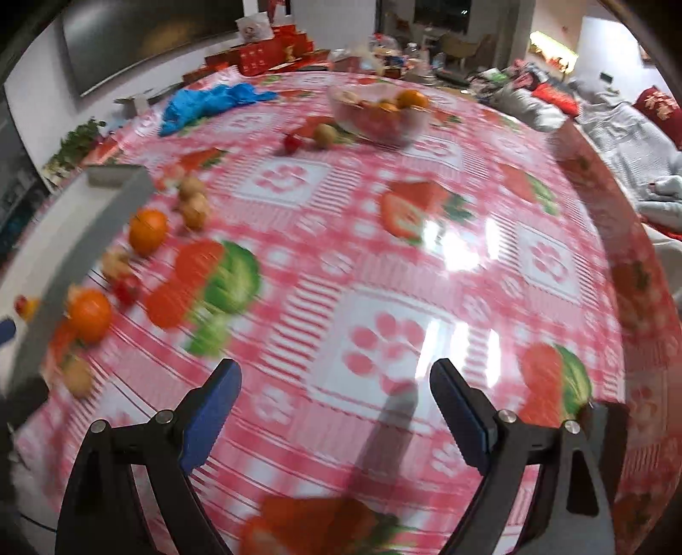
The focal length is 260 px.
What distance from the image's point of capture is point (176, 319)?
0.147 m

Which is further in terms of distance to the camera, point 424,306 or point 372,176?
point 372,176

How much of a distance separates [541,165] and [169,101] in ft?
2.188

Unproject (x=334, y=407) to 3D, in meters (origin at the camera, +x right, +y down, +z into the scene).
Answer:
(0.000, 0.058, 0.123)

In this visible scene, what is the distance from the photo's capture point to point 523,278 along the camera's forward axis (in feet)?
0.536

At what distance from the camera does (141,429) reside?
5.8 centimetres

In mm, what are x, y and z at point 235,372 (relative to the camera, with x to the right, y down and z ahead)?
(-44, 36, 107)

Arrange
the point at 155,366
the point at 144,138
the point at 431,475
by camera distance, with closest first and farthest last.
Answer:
the point at 431,475, the point at 155,366, the point at 144,138

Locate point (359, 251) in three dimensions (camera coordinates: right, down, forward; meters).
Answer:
(0.017, -0.027, 0.173)

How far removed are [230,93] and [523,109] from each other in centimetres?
205.8

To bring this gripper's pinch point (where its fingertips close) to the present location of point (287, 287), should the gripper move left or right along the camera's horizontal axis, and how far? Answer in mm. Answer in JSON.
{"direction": "left", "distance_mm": 30}

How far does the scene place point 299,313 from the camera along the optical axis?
15.0cm

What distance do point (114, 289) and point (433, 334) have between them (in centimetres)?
21.9

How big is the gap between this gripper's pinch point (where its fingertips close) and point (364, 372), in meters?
0.016

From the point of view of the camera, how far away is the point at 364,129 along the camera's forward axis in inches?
9.55

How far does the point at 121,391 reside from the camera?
12.0 centimetres

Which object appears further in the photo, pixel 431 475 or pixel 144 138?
pixel 144 138

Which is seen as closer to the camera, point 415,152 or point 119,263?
point 119,263

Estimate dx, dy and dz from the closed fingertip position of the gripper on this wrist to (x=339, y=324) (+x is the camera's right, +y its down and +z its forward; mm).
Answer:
(2, -18, 17)

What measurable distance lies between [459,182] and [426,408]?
8.25 inches

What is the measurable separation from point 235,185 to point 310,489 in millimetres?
239

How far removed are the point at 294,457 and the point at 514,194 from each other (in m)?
0.304

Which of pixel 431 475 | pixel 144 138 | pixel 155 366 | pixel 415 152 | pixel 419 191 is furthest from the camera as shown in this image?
pixel 144 138

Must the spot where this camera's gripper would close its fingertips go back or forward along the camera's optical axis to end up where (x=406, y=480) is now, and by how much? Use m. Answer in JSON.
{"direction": "back", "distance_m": 0.028}

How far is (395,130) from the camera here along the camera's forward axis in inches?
9.11

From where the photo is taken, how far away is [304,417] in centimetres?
12.0

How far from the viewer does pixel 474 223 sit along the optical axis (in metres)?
0.191
